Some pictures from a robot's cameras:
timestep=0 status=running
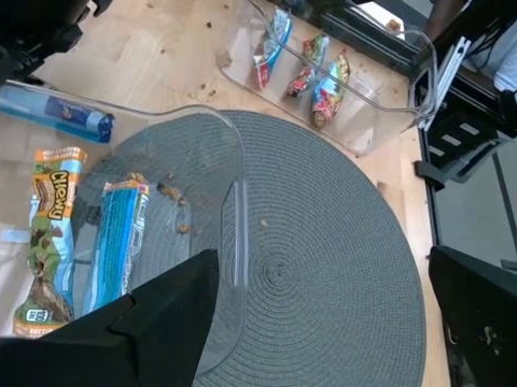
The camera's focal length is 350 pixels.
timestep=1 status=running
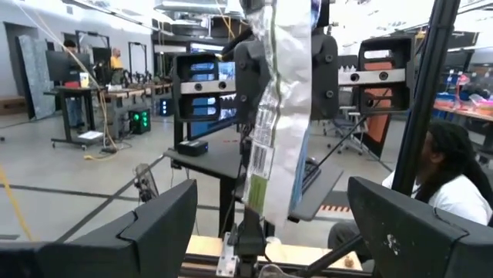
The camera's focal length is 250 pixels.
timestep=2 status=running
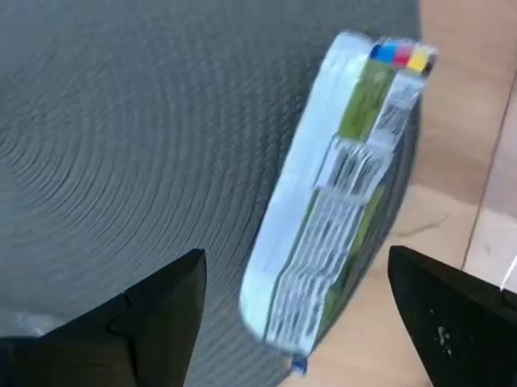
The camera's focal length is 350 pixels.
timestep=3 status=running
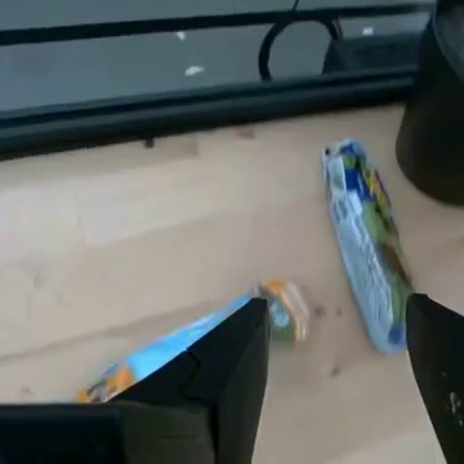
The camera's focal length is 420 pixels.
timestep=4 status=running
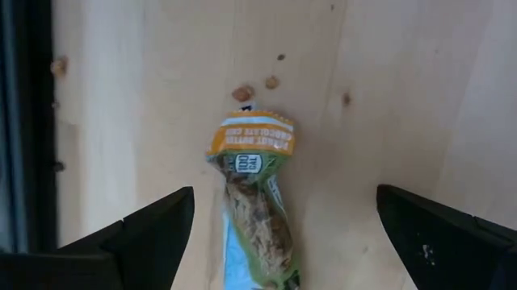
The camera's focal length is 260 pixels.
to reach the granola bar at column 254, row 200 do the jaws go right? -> No.
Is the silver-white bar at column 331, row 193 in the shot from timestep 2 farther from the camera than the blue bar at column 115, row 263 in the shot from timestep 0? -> No.
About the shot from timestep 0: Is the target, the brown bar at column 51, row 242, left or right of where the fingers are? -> left
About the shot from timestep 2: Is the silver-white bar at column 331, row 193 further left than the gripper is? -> No.
